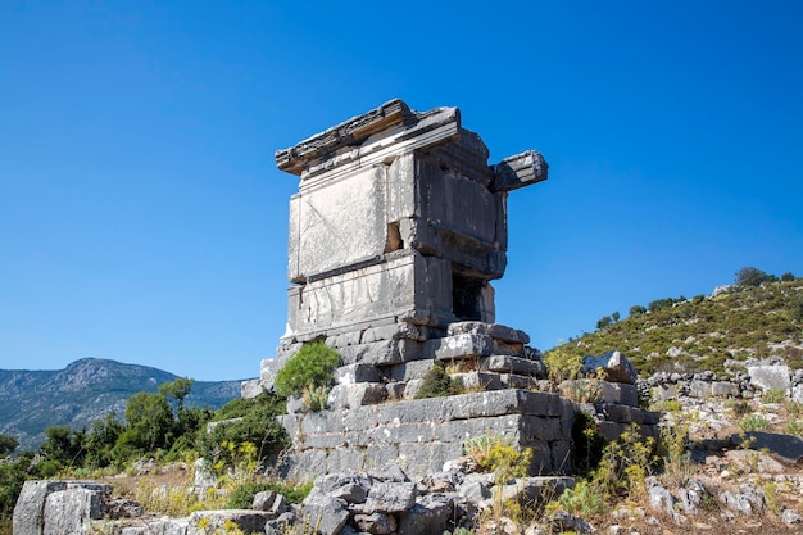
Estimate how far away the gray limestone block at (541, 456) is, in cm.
781.2
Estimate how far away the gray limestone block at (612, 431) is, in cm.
907.0
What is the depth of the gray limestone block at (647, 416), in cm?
1007.0
